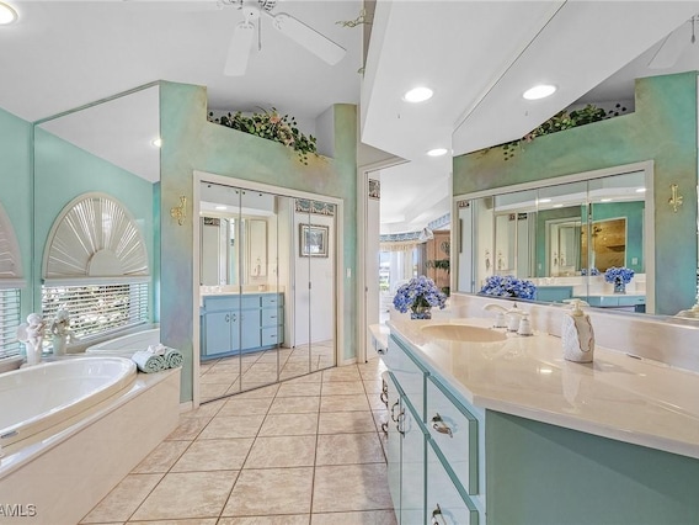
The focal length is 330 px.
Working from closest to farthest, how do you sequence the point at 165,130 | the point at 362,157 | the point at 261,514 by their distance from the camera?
the point at 261,514 → the point at 165,130 → the point at 362,157

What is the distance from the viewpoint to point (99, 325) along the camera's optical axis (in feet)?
9.34

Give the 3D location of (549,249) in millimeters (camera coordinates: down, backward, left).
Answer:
(-57, -1459, -875)

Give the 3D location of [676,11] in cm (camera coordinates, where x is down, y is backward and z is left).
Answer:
(-73, -97, -95)

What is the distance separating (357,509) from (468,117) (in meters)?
2.28

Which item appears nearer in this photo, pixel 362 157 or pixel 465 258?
pixel 465 258

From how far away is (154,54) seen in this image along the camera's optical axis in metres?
2.45

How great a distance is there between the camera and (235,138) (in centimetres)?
310

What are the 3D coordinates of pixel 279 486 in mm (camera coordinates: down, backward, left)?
(1245, -1831, 390)

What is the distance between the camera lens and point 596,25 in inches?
48.8

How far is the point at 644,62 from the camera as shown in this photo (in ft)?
3.42

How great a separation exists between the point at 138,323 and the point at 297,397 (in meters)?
1.55

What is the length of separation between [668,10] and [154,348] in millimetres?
3256

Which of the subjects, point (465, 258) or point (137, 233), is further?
point (137, 233)

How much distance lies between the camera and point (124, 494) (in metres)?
1.76

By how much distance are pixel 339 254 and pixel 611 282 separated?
302 cm

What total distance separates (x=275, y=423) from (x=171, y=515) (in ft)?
3.38

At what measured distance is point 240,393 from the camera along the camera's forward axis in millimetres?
3220

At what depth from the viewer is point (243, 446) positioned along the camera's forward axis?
224cm

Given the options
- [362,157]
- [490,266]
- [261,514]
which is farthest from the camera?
[362,157]

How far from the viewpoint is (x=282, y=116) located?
12.4 feet

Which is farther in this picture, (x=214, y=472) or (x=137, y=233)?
(x=137, y=233)

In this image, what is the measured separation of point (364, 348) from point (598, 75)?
351cm
